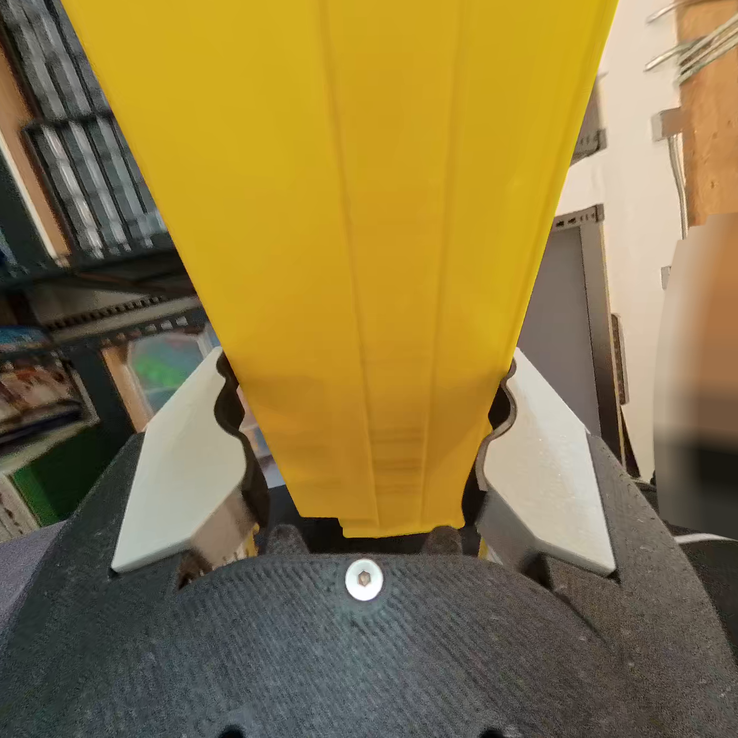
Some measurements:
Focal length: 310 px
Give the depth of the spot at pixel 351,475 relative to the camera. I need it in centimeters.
about 15.2 centimeters
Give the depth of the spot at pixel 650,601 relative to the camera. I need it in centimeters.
about 5.1 centimeters
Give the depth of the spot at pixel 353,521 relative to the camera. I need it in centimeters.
about 18.0 centimeters
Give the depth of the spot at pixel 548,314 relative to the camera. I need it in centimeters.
about 79.9 centimeters
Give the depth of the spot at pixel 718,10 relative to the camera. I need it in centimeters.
about 124.7 centimeters
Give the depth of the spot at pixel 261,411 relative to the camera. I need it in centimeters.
about 12.5 centimeters
